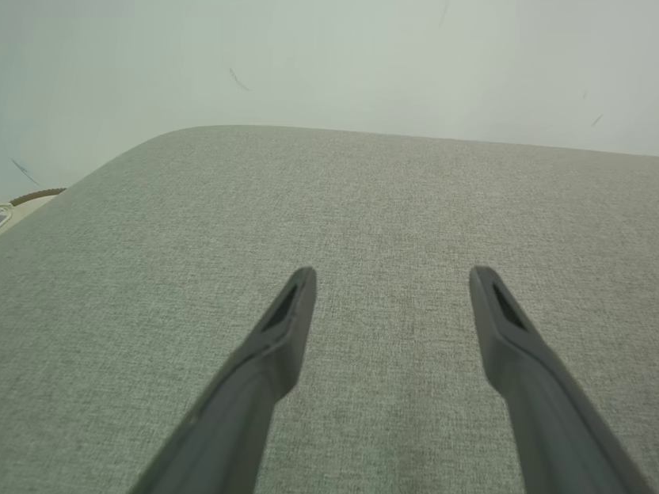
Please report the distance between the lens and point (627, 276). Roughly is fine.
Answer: About 21 centimeters
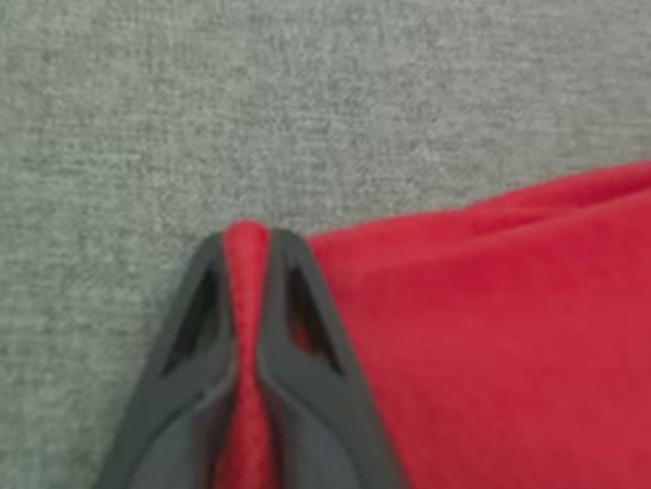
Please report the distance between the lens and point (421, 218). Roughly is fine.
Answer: About 11 centimeters
